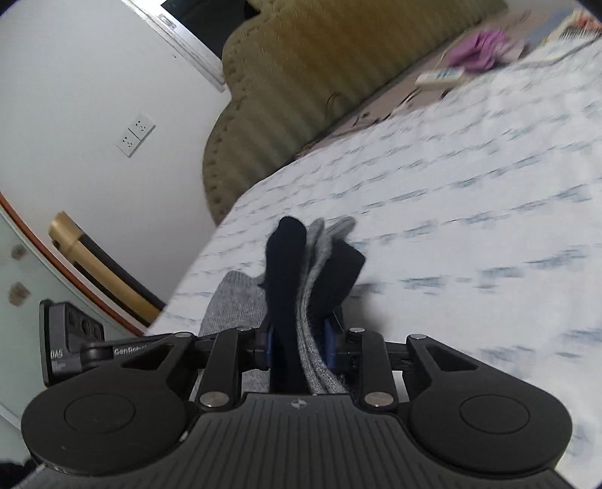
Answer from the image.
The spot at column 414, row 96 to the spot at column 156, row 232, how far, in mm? Somewhere around 1068 mm.
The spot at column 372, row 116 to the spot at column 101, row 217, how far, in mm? Somewhere around 1132 mm.
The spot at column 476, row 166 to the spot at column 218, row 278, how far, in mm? Somewhere around 494 mm.
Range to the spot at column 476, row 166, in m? Roughly 0.260 m from the viewpoint.
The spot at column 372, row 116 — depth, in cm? Close to 80.7 cm.
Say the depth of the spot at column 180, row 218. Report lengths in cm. About 106.6 cm from the camera.
